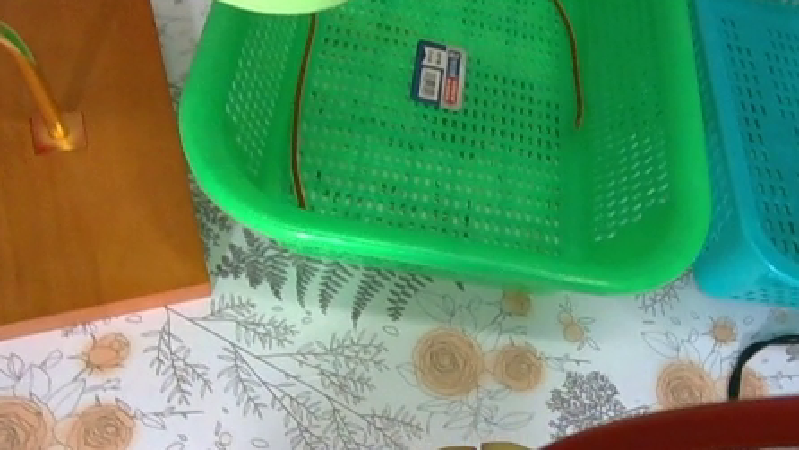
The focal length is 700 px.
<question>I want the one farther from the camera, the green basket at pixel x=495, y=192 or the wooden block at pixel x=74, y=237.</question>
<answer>the green basket</answer>
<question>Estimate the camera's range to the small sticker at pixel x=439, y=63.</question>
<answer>48.2 cm</answer>
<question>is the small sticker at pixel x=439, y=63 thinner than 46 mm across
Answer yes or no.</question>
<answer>yes</answer>
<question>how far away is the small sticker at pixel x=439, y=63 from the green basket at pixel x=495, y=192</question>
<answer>10.3 cm</answer>
